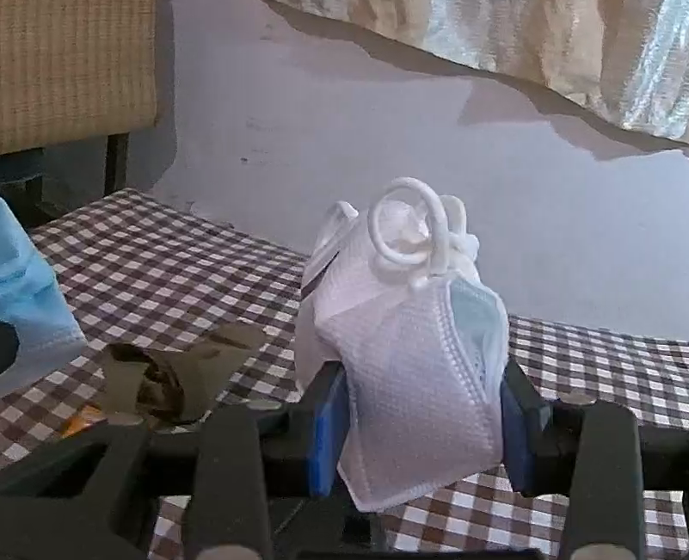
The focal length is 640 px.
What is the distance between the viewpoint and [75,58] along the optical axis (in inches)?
38.10

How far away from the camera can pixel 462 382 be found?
0.378ft

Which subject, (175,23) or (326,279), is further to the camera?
(175,23)

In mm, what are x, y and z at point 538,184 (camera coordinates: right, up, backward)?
(341, 166, -1079)

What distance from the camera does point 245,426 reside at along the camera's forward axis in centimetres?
9.0

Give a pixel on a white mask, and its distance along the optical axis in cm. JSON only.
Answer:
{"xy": [411, 376], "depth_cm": 11.9}

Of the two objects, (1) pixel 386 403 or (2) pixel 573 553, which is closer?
(2) pixel 573 553

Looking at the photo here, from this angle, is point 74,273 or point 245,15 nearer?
point 74,273

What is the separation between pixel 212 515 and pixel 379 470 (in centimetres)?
6.3

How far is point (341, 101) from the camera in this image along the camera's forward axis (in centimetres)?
116.2

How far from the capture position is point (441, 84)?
108.2 centimetres

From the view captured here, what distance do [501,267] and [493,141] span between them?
0.236m

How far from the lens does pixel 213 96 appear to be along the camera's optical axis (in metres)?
1.259

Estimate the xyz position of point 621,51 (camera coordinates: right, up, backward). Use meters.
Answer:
(0.450, 0.370, -0.925)

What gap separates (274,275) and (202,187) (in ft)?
2.327

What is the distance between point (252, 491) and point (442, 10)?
3.517 feet

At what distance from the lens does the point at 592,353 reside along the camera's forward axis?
65.0cm

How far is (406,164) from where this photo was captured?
115.7cm
